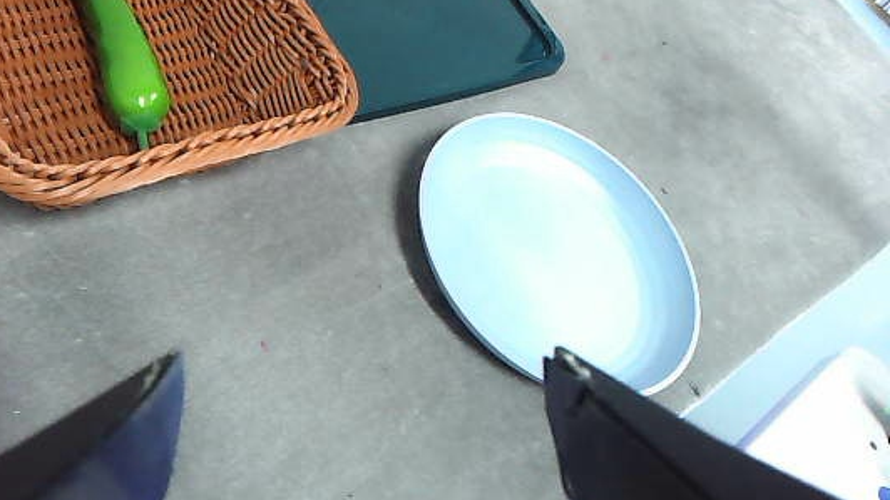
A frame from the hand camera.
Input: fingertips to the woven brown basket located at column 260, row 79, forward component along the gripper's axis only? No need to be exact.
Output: 32 centimetres.
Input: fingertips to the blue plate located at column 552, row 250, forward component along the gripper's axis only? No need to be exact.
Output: 34 centimetres.
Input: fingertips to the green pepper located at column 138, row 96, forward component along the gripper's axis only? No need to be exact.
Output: 25 centimetres.
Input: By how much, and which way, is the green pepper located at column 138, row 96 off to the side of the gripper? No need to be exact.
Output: 11 centimetres to the left.
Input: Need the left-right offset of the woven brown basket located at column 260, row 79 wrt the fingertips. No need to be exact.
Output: 6 centimetres to the left.
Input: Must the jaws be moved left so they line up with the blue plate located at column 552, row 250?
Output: Nope.
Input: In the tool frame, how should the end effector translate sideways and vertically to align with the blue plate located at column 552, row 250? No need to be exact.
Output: 12 centimetres to the right / 12 centimetres down.
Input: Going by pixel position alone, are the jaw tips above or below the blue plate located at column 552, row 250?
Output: Below.
